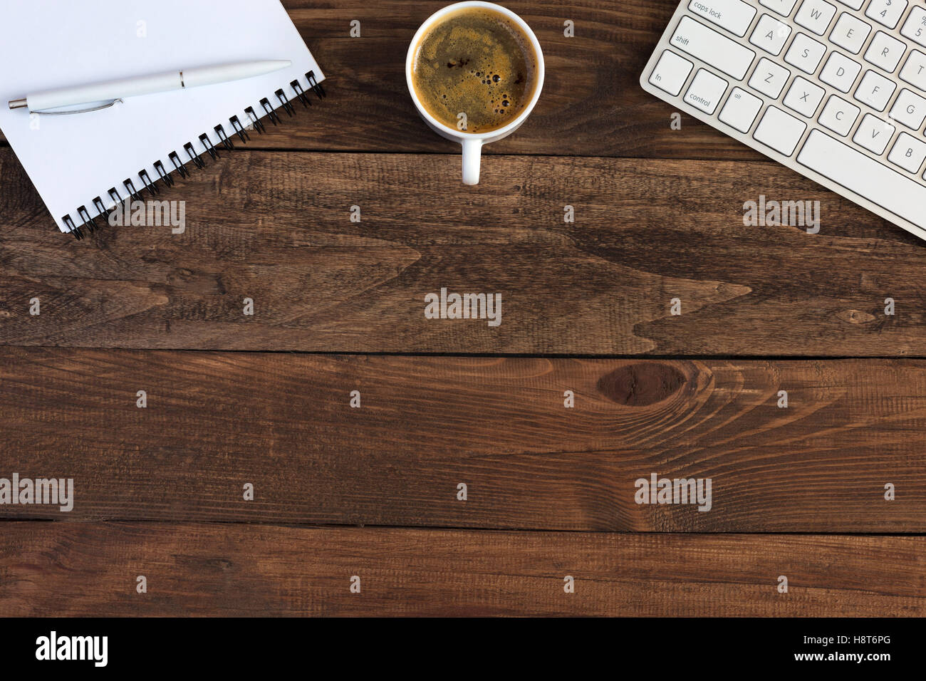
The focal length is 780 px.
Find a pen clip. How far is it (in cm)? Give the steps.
Position in the image: (79, 110)
Edges: (30, 112), (124, 103)
Span in the image = √((124 - 30)² + (112 - 103)²) = 94 px
Real span ≈ 4.5 cm
Distance from the camera = focal length × real span / span in the image = 780 × 4.5 / 94 = 37.3 cm
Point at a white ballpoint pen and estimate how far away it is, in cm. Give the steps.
Position in the image: (142, 85)
Edges: (9, 105), (290, 63)
Span in the image = √((290 - 9)² + (105 - 63)²) = 284 px
Real span ≈ 13.3 cm
Distance from the camera = focal length × real span / span in the image = 780 × 13.3 / 284 = 36.5 cm
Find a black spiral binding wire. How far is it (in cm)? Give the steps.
Position in the image: (194, 154)
Edges: (68, 229), (318, 82)
Span in the image = √((318 - 68)² + (229 - 82)²) = 290 px
Real span ≈ 14.2 cm
Distance from the camera = focal length × real span / span in the image = 780 × 14.2 / 290 = 38.2 cm
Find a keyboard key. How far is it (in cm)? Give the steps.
Position in the image: (713, 48)
Edges: (676, 28), (748, 67)
Span in the image = √((748 - 676)² + (67 - 28)²) = 82 px
Real span ≈ 3.9 cm
Distance from the camera = focal length × real span / span in the image = 780 × 3.9 / 82 = 37.1 cm
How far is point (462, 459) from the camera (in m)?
0.39
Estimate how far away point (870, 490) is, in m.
0.39
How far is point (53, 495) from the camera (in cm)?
38.7
